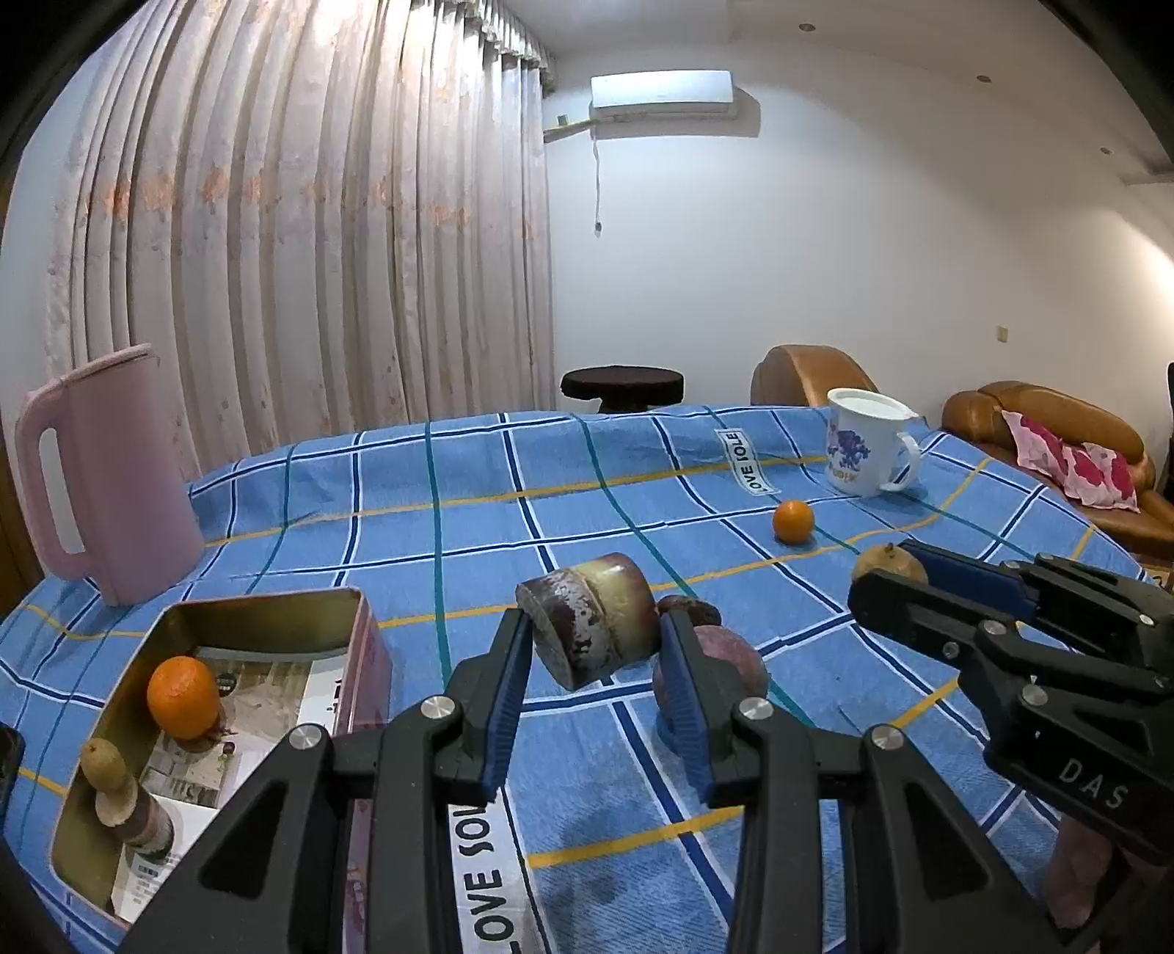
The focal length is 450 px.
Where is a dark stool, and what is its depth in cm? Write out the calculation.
Pixel: (622, 386)
Edge pixels: (562, 392), (683, 385)
Size in the image = √((683 - 562)² + (392 - 385)²) = 121 px
True size ≈ 59.2 cm
Depth = focal length × true size / size in the image = 450 × 59.2 / 121 = 220.2 cm
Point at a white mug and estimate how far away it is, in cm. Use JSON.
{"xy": [866, 452], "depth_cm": 39.4}
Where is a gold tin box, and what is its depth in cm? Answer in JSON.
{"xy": [294, 613], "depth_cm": 20.6}
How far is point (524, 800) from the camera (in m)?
0.152
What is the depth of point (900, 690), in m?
0.184
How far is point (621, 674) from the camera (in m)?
0.219
